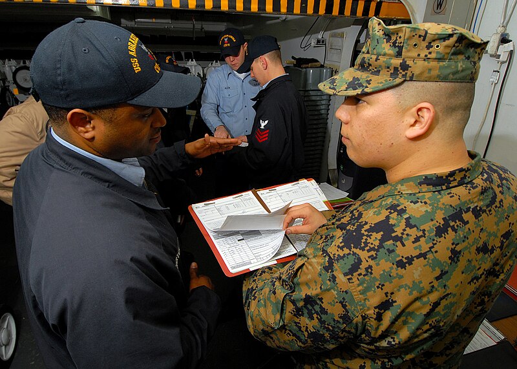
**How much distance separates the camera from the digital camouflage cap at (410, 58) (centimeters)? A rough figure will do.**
~53 cm.

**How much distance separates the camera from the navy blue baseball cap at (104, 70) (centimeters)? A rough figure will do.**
~55 cm.

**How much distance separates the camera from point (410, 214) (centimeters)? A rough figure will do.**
~52 cm.

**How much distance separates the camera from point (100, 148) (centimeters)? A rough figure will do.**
~60 cm.

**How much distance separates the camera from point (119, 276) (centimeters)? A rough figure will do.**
~51 cm.

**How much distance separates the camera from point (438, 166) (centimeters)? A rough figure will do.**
~55 cm.

